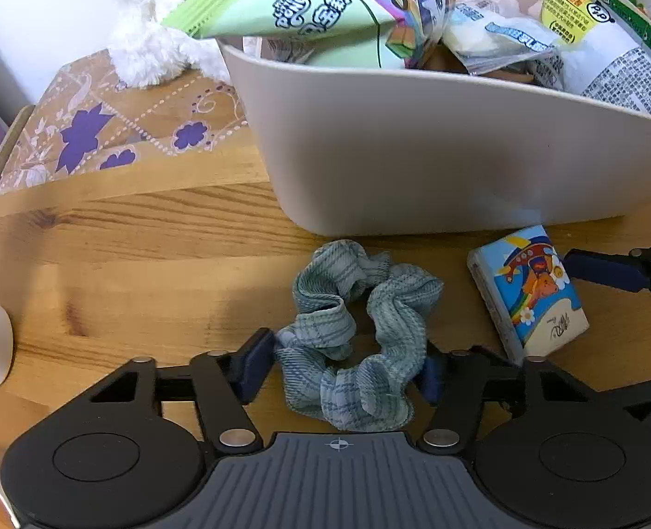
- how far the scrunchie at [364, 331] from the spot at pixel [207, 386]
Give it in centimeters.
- about 7.0 cm
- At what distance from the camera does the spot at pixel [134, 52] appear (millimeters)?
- about 144 mm
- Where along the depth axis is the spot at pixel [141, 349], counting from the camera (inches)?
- about 4.6 in
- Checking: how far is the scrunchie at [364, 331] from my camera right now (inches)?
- about 4.8 in
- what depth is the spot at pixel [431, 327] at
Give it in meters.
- about 0.121 m
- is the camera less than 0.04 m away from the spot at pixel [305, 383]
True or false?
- false
